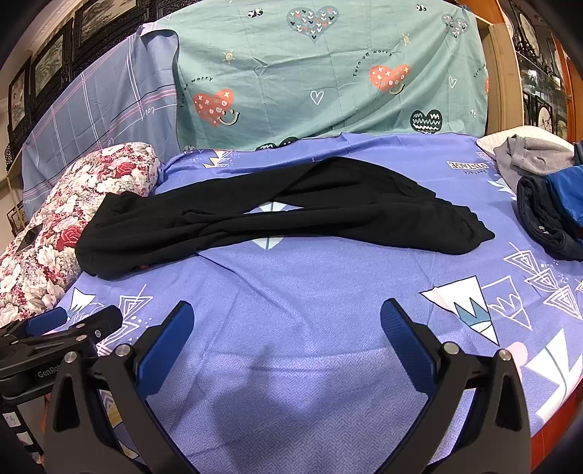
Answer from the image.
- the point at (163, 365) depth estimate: 2.8 inches.
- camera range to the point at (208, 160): 26.6 inches.
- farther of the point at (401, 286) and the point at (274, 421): The point at (401, 286).
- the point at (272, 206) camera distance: 17.2 inches.
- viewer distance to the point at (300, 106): 24.6 inches.
